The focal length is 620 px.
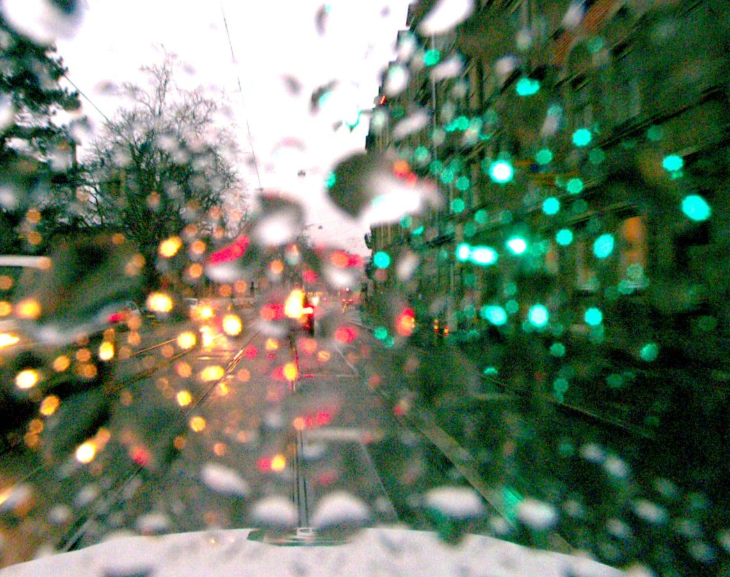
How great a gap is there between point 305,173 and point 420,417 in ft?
101

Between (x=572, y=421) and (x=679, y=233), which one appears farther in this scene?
(x=679, y=233)

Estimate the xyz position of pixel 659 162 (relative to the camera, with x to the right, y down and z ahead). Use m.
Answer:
(4.99, -2.17, 11.56)

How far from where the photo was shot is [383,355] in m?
16.6

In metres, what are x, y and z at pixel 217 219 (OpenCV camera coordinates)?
(-12.64, -5.69, 50.79)

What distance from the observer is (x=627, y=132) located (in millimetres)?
12362

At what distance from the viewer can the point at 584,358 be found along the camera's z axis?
48.3 ft

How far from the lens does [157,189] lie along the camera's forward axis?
34.1 metres

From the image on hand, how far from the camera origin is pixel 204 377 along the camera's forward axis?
11860 mm

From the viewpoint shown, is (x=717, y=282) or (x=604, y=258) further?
(x=604, y=258)

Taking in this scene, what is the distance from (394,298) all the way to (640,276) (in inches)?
1114

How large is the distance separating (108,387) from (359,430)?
539 centimetres

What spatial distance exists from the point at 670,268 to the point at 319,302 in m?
14.1

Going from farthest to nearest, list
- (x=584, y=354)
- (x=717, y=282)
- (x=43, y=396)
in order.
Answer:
(x=584, y=354) → (x=717, y=282) → (x=43, y=396)

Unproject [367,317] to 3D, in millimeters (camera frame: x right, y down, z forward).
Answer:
(-166, 1760, 38471)

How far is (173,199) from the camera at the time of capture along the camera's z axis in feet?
117

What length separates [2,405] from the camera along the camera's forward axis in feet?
23.4

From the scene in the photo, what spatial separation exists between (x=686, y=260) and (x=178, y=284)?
5989 centimetres

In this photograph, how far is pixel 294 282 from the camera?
23713 mm

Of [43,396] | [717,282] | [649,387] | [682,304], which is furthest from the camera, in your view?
[682,304]

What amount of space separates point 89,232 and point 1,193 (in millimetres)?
9605

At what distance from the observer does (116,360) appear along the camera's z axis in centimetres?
1114

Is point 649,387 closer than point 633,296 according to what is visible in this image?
Yes
